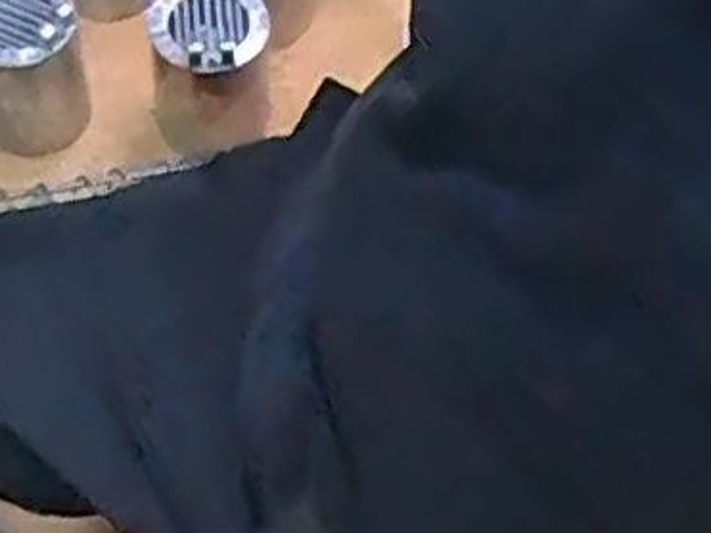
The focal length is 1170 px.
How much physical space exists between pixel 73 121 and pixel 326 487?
0.558m

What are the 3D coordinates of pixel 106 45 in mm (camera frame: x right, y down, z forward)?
(-210, -187, 973)

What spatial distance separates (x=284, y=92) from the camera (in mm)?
1010

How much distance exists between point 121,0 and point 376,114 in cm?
61.0

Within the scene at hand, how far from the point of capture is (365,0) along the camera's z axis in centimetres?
101.6

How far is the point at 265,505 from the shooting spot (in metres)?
0.470

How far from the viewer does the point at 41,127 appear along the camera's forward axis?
2.978 ft

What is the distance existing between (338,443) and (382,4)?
0.657 meters

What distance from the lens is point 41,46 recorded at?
84.0cm

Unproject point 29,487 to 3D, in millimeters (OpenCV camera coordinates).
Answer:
(-224, 152, 789)

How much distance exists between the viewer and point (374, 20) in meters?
1.024

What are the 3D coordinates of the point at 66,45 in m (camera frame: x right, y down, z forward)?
(-0.211, -0.162, 0.841)

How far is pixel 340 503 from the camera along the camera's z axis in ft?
1.413

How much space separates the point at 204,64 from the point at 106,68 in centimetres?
19.6

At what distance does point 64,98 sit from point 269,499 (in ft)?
1.660

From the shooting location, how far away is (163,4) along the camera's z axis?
0.851 meters

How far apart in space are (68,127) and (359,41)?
0.881 feet

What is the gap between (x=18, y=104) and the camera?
34.21 inches
